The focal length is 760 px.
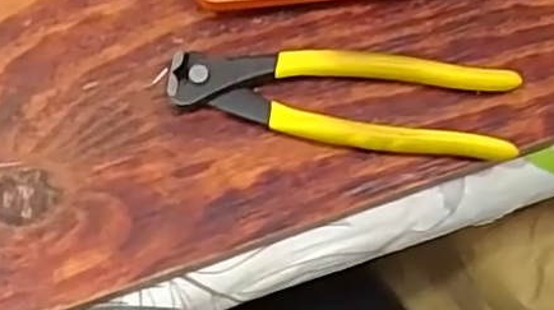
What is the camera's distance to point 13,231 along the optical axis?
0.356m

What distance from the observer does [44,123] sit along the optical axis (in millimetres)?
376

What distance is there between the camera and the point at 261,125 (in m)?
0.371

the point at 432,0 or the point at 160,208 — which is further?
the point at 432,0

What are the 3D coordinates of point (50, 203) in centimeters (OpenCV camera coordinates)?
(-10.7, 2.3, 36.1)

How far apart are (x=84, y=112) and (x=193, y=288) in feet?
0.334

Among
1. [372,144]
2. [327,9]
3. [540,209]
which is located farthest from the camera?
[540,209]

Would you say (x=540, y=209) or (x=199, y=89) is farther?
(x=540, y=209)

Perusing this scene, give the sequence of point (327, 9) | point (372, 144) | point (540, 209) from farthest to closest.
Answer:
point (540, 209), point (327, 9), point (372, 144)

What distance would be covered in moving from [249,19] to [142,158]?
91 mm

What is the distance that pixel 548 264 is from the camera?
20.77 inches

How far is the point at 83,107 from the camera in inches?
14.90

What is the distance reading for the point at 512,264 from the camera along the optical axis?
53.5cm

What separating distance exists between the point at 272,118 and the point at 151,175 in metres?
0.064

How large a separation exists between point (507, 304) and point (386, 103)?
242 millimetres

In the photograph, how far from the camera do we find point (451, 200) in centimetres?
37.9

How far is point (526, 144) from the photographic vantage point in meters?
0.366

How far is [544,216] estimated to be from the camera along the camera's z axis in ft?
1.785

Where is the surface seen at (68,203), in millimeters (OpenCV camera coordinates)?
(-99, 23, 361)

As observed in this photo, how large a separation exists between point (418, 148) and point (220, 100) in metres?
0.099

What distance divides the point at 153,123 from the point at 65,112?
44 mm

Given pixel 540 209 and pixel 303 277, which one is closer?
pixel 303 277

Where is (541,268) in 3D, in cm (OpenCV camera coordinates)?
(18.7, 8.0, 52.8)
